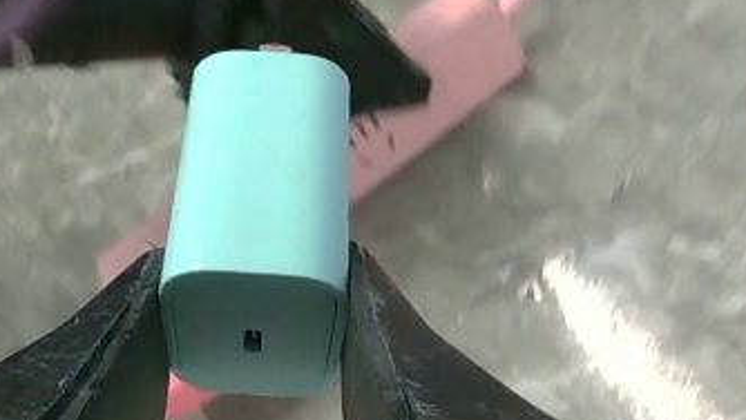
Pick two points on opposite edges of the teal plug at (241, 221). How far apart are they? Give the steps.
Real size: about 2.6 cm
Edges: (170, 220), (349, 225)
Size in the image = sqrt((349 - 170)^2 + (225 - 220)^2) = 179 px
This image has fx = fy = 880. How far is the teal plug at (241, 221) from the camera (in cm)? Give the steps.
Distance = focal length * real size / size in the image = 880 * 2.6 / 179 = 12.8 cm
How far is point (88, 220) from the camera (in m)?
0.452
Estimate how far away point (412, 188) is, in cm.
37.5
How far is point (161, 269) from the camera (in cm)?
13.0
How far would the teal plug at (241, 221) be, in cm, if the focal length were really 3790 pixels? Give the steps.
Distance = focal length * real size / size in the image = 3790 * 2.6 / 179 = 55.1 cm
